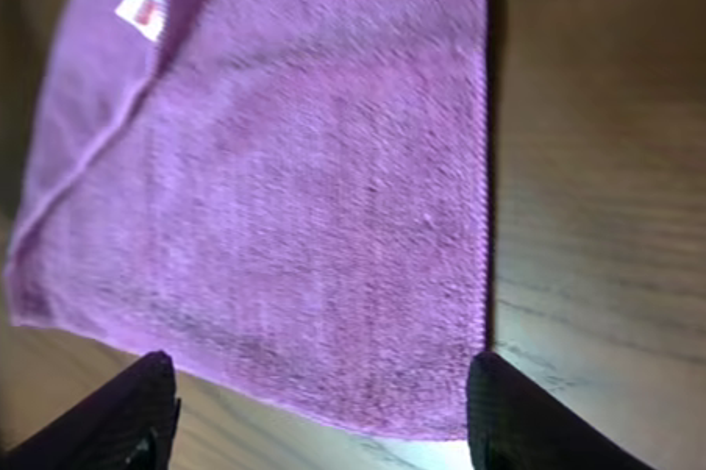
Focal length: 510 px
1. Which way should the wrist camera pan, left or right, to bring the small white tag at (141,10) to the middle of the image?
Left.
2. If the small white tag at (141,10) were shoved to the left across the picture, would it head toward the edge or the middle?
The edge.
